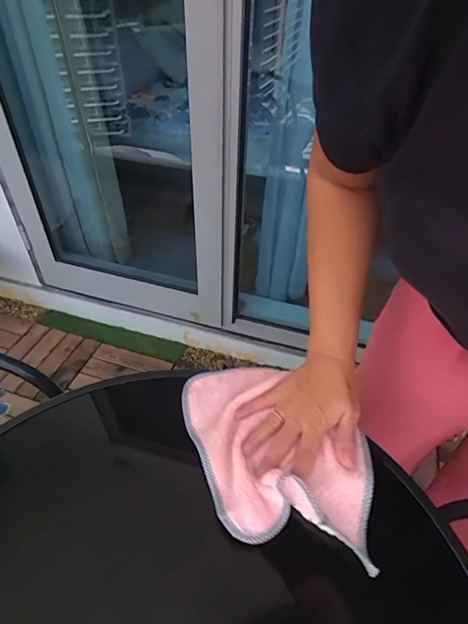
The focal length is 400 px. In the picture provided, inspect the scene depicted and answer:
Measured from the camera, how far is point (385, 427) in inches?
24.01

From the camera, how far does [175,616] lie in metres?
1.531

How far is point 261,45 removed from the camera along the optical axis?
0.886m

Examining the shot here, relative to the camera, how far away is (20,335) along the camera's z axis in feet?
4.870

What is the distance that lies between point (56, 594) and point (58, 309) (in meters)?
1.087

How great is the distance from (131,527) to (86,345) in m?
0.815

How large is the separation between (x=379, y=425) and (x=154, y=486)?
4.520ft

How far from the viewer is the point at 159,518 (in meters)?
1.695

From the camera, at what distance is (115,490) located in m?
1.689

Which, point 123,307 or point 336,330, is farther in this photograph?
point 123,307

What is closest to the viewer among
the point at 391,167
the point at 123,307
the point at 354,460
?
the point at 391,167

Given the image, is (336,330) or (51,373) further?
(51,373)

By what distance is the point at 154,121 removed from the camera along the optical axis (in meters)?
1.660

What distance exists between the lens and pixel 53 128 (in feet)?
5.386

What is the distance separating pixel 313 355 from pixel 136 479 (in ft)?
4.951

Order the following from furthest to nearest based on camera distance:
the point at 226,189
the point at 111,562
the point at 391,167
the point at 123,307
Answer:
the point at 111,562
the point at 123,307
the point at 226,189
the point at 391,167

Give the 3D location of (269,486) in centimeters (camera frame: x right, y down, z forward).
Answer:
(3.6, 17.6, 40.4)

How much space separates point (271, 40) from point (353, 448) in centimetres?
88.5

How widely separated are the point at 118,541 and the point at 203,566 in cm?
36.1

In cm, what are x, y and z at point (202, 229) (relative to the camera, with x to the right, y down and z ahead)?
(-8.9, -23.5, 114.0)

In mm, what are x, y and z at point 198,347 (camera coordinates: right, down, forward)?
(-129, 127, 1452)

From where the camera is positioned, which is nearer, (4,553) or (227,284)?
(227,284)

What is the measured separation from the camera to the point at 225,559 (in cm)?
165.5
